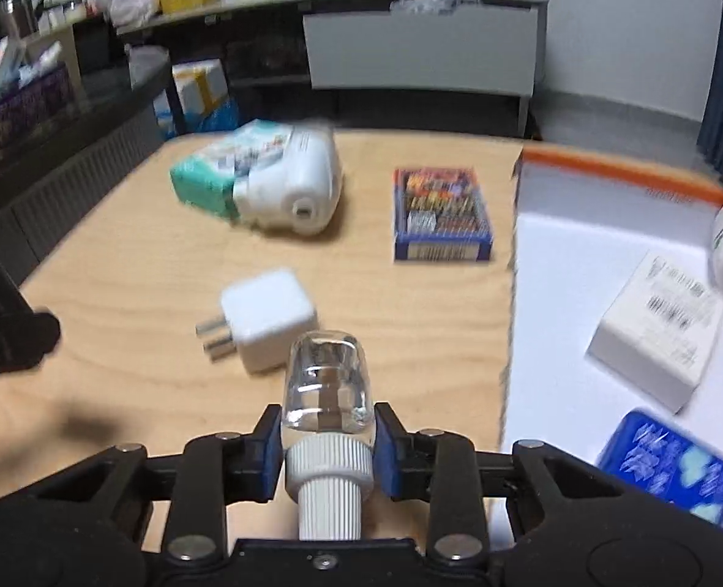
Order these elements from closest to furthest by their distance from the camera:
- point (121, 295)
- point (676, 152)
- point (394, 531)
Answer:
point (394, 531)
point (121, 295)
point (676, 152)

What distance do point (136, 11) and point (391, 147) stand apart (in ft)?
4.636

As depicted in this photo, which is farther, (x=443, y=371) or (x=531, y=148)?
(x=531, y=148)

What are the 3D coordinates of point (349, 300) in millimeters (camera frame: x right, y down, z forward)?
(-7, 4, 254)

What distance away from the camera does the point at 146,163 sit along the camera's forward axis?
423 millimetres

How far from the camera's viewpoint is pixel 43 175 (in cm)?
37.3

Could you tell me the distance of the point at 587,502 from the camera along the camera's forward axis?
0.064 m

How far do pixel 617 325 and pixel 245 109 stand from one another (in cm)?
158.5

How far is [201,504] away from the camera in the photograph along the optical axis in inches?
2.63

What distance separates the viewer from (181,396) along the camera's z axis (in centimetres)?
21.0

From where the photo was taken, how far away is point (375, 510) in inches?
6.51

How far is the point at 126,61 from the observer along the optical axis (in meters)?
0.654

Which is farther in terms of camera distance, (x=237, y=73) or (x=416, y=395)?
(x=237, y=73)

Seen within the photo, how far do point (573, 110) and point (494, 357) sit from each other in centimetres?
166.5

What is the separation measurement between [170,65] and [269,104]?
1.041m

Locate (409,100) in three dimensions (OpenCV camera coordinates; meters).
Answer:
(0.179, -0.687, 1.528)

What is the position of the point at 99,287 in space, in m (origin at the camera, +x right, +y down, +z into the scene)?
(-0.179, -0.005, 0.278)

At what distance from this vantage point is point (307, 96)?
161.1cm

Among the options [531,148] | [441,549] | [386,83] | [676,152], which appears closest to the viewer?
[441,549]

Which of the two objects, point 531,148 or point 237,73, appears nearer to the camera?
point 531,148

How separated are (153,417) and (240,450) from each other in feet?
0.425

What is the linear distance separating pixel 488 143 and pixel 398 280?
213 millimetres

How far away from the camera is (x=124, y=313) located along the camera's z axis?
10.13 inches
